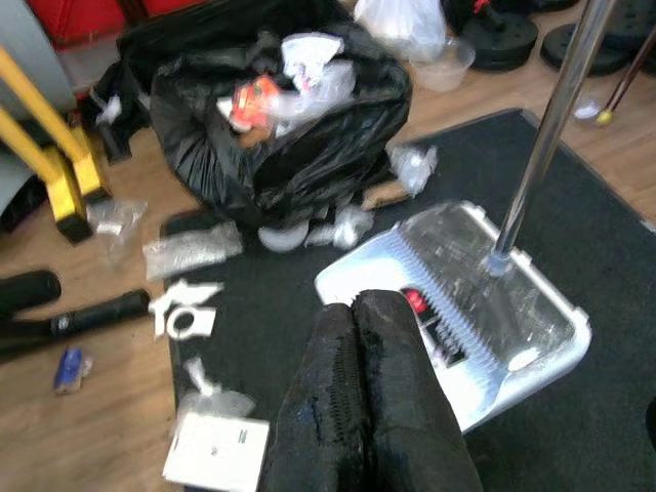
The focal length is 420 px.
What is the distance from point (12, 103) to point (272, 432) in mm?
898

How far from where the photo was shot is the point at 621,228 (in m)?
0.811

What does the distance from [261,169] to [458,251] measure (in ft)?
1.363

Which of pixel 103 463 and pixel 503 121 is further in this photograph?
pixel 503 121

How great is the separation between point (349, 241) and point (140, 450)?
20.20 inches

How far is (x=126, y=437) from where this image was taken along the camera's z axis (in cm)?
68.8

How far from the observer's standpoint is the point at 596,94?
104.2cm

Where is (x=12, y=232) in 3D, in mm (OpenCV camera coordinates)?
(-797, -32, 1006)

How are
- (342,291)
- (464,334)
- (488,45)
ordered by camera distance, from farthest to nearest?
1. (488,45)
2. (342,291)
3. (464,334)

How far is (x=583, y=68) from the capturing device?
12.80 inches

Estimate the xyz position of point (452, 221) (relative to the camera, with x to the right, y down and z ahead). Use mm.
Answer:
(150, -30, 527)

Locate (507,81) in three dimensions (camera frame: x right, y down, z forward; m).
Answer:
(0.463, -0.440, 1.105)

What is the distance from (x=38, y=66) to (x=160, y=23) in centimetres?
30.7

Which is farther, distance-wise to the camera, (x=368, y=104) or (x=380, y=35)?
(x=380, y=35)

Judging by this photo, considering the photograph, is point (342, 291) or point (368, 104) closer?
point (342, 291)

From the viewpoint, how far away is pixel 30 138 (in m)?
0.925

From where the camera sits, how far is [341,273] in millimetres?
556

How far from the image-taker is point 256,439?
638 mm

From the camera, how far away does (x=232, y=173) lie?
0.721m

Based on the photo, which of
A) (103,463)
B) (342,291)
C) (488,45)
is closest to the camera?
(342,291)

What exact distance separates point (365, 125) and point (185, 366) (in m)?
0.569

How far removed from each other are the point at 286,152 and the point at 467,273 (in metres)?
0.431

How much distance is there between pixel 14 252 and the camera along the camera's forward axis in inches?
37.99
